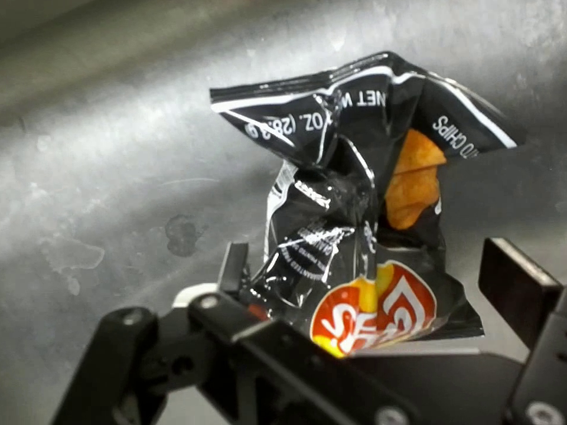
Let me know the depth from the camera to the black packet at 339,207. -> The depth is 17.6 cm.
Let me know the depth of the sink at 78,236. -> The depth is 23.8 cm.
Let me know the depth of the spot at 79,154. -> The depth is 22.3 cm.
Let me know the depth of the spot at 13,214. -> The depth is 23.5 cm.
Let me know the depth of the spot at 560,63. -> The depth is 18.8 cm.
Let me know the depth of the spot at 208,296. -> The depth is 11.4 cm.
